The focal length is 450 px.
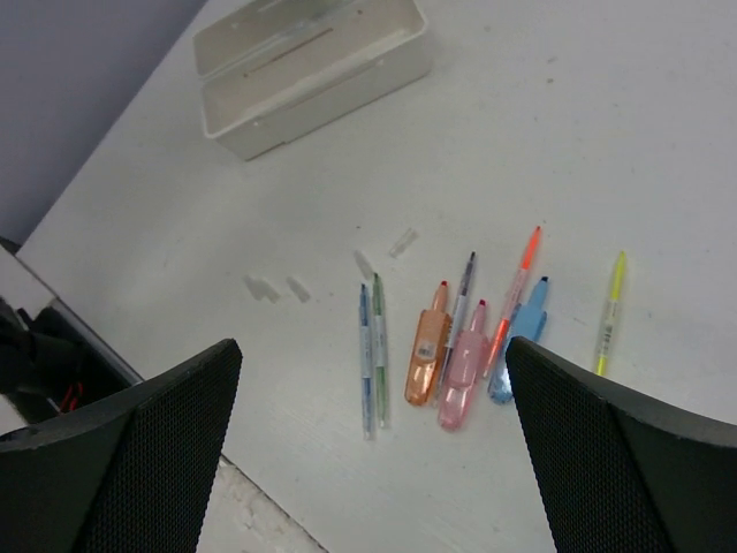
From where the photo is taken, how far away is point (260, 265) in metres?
0.50

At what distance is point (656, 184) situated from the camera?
1.277 ft

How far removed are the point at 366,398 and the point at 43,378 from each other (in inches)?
13.68

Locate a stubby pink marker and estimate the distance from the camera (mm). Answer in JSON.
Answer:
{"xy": [463, 380], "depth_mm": 376}

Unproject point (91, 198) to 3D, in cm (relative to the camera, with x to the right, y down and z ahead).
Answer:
(-40.3, -12.0, 63.2)

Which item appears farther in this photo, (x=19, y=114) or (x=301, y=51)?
(x=19, y=114)

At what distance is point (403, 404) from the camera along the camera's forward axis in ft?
1.30

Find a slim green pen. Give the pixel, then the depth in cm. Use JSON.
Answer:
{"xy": [378, 346], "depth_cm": 41.5}

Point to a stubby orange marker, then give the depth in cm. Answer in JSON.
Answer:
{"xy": [428, 357], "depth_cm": 39.1}

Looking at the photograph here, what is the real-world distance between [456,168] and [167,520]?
418 millimetres

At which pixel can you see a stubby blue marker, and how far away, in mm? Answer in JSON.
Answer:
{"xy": [529, 317], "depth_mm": 376}

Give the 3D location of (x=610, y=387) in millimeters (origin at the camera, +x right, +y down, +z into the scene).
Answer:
(51, 23, 99)

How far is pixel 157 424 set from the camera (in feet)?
0.31

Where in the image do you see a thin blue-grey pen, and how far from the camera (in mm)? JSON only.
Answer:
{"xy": [464, 294], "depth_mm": 408}

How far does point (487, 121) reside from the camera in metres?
0.47

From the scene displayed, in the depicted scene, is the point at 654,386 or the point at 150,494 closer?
the point at 150,494

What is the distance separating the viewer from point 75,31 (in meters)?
0.63

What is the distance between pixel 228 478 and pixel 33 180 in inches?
21.99

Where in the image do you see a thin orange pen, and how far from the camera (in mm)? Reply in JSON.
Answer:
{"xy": [516, 292], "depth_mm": 392}

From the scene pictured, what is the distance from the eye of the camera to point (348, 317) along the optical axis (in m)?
0.44

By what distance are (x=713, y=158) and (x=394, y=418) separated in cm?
35.2

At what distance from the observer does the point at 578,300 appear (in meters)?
0.38

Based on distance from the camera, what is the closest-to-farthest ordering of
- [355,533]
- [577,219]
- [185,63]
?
[355,533]
[577,219]
[185,63]
